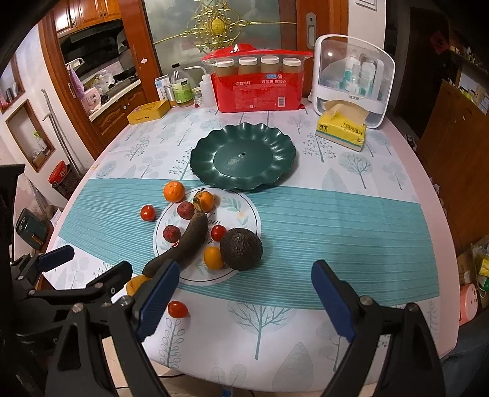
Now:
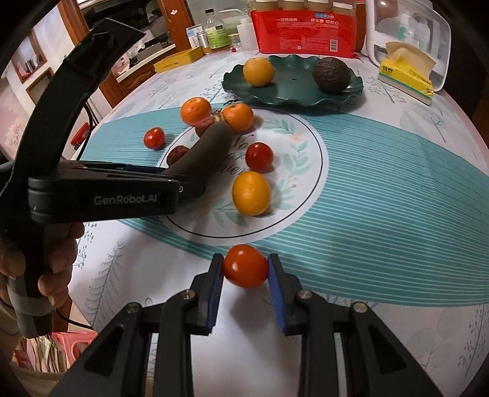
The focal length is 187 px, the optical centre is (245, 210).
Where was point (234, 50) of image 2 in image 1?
[196, 106]
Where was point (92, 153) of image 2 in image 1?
[87, 212]
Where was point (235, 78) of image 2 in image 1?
[199, 153]
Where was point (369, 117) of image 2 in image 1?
[296, 185]
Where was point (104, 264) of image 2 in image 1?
hidden
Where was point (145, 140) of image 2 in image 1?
[142, 215]
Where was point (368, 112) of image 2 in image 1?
[297, 180]
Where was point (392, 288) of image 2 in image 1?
[300, 301]
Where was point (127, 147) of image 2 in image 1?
[123, 214]
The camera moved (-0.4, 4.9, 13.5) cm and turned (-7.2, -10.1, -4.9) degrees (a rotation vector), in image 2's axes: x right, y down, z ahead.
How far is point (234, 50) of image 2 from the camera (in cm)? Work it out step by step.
Same point in image 1: (196, 106)
Lens distortion: too large to triangulate
Estimated depth: about 46.1 cm
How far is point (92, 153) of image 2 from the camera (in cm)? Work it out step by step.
Same point in image 1: (87, 212)
Lens distortion: too large to triangulate
Estimated depth: about 31.1 cm
